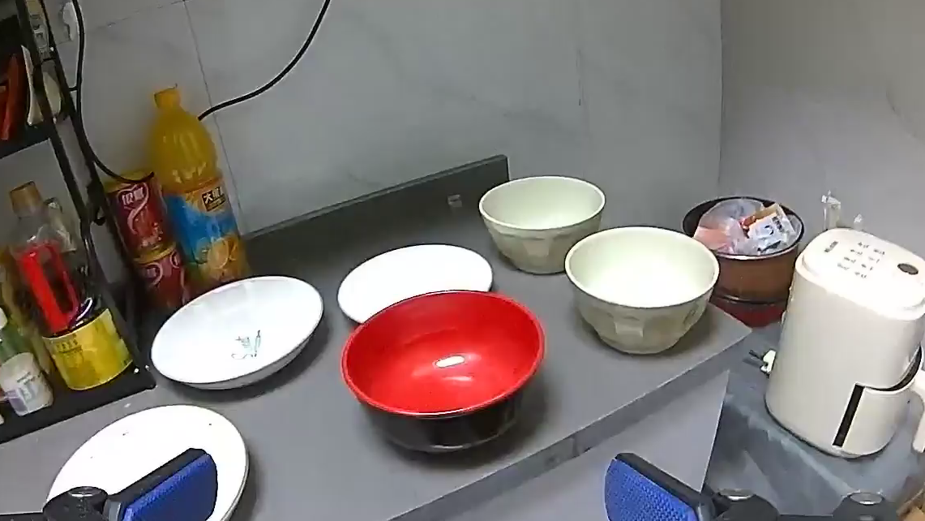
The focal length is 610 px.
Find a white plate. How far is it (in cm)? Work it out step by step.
Position in the image: (237, 333)
Opposite edges: (156, 367), (321, 301)
Size in pixels = sqrt((321 - 156)^2 + (367 - 301)^2) = 178 px
Physical size: about 19.6 cm
Depth = focal length * physical size / size in pixels = 610 * 19.6 / 178 = 67.2 cm
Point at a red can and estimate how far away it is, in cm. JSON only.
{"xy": [139, 200], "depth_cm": 67.7}
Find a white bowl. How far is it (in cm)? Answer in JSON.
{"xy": [643, 285], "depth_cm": 60.0}
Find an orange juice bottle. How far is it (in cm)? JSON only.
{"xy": [183, 157], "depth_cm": 65.4}
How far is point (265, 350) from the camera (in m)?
0.645
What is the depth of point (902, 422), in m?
0.615
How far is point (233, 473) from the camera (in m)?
0.472
